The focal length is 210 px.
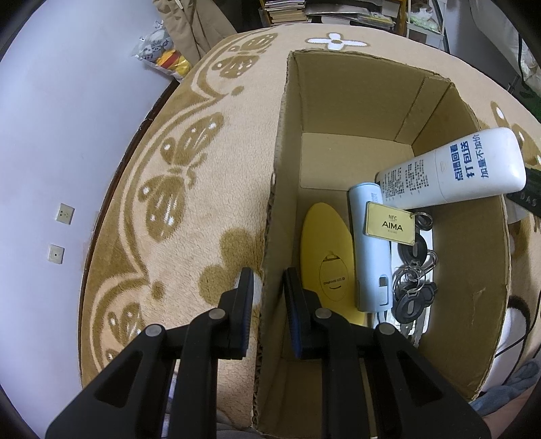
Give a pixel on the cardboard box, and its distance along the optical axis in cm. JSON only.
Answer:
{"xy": [338, 101], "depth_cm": 16.2}

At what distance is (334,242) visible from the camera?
0.582 ft

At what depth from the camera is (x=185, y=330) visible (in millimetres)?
70

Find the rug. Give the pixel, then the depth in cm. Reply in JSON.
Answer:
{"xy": [189, 210], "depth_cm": 24.2}

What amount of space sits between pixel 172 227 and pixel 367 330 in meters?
0.24

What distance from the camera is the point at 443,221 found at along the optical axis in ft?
0.46

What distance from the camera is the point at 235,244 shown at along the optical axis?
21.2 centimetres

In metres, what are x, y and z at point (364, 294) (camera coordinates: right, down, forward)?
(0.078, 0.060, 0.148)

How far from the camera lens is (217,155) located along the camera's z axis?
25.3cm

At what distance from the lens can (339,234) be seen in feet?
0.59

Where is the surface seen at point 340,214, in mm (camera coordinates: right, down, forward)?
(69, -6, 190)

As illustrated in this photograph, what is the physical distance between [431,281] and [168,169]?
350 mm

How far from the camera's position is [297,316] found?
0.08 metres

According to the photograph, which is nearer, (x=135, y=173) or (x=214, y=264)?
(x=214, y=264)

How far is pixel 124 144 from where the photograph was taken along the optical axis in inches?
34.26

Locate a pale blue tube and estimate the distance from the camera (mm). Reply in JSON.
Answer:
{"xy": [371, 249], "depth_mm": 152}

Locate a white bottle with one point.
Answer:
[453,172]

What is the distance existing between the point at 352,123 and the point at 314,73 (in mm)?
76

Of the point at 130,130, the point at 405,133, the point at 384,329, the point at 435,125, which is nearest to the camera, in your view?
the point at 384,329

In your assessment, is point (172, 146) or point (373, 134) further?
point (172, 146)

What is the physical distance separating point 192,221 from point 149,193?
10.3cm

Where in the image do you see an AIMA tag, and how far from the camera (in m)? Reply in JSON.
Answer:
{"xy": [390, 223], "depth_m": 0.151}

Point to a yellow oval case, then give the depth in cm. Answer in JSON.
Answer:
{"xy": [326, 257], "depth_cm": 17.6}
